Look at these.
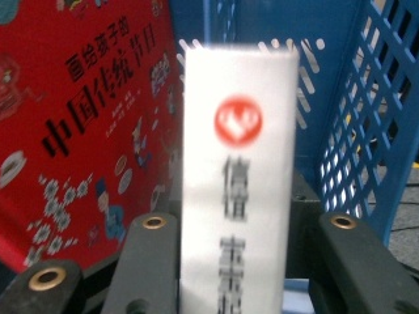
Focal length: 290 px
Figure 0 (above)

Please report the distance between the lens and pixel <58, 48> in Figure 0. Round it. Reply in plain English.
By my estimate, pixel <58, 48> in Figure 0 is 0.11 m from the camera.
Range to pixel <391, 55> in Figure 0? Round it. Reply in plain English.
The camera sees pixel <391, 55> in Figure 0 at a depth of 0.14 m.
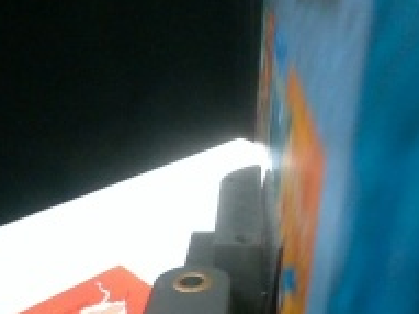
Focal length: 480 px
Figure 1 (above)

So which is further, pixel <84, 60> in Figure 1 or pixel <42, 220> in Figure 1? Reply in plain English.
Of the two, pixel <84, 60> in Figure 1 and pixel <42, 220> in Figure 1, the farther is pixel <84, 60> in Figure 1.
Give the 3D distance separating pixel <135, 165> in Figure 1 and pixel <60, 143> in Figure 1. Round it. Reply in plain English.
Straight-line distance, pixel <135, 165> in Figure 1 to pixel <60, 143> in Figure 1: 0.25 m.
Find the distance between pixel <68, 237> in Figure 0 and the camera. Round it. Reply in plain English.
The z-distance from the camera to pixel <68, 237> in Figure 0 is 0.12 m.
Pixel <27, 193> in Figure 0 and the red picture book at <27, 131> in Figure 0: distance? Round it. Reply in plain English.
The segment joining pixel <27, 193> in Figure 0 and the red picture book at <27, 131> in Figure 0 has a length of 0.02 m.
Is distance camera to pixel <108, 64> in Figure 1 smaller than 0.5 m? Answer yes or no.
No
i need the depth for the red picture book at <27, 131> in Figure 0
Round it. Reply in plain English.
Relative to the camera, the red picture book at <27, 131> in Figure 0 sits at a depth of 0.10 m.
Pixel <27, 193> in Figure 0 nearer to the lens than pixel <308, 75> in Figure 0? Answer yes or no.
Yes
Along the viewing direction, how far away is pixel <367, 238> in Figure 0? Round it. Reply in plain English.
The camera sees pixel <367, 238> in Figure 0 at a depth of 0.07 m.
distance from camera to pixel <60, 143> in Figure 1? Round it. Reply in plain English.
The distance from the camera to pixel <60, 143> in Figure 1 is 1.29 m.
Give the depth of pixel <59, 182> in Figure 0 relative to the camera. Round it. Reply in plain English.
Pixel <59, 182> in Figure 0 lies at roughly 0.11 m from the camera.
